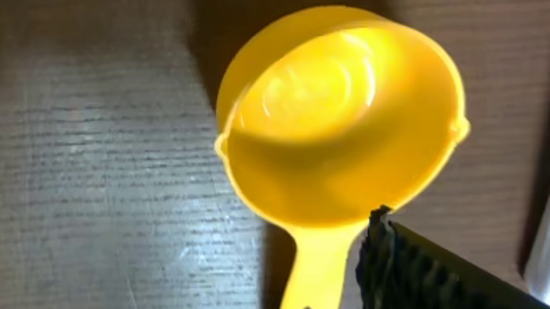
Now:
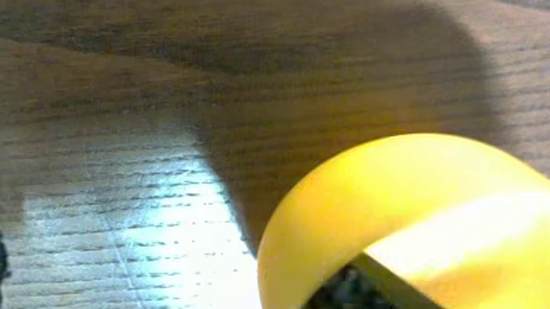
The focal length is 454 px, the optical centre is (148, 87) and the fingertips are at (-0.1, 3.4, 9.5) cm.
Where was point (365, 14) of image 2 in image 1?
out of view
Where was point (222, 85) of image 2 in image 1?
out of view
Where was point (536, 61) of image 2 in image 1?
out of view
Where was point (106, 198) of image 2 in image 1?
[108, 68]
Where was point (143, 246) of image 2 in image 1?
[134, 108]
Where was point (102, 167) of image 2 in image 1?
[105, 43]
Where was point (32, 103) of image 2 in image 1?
out of view
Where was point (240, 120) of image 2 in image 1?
[206, 7]
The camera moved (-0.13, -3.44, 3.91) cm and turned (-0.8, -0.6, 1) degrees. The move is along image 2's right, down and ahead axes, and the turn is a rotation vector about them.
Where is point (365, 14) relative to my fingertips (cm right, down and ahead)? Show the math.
Match in image 1: out of view, so can't triangulate
Estimated depth ≈ 9.7 cm
Right of the camera = (x − centre x) × depth ÷ focal length = (365 − 148) × 9.7 ÷ 454 = 4.6 cm
Down from the camera = (y − centre y) × depth ÷ focal length = (14 − 87) × 9.7 ÷ 454 = -1.6 cm
From the fingertips = (right, down, depth) − fingertips = (4.6, -1.6, 9.7) − (-0.1, 3.4, 9.5) = (4.7, -5.0, 0.2) cm
Would the fingertips close on that exact spot? no
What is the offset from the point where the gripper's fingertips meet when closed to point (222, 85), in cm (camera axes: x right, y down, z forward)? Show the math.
Match in image 1: out of view, so can't triangulate
Estimated depth ≈ 10.1 cm
Right of the camera = (x − centre x) × depth ÷ focal length = (222 − 148) × 10.1 ÷ 454 = 1.6 cm
Down from the camera = (y − centre y) × depth ÷ focal length = (85 − 87) × 10.1 ÷ 454 = 0.0 cm
From the fingertips = (right, down, depth) − fingertips = (1.6, 0.0, 10.1) − (-0.1, 3.4, 9.5) = (1.7, -3.4, 0.6) cm
Would the fingertips close on that exact spot? no
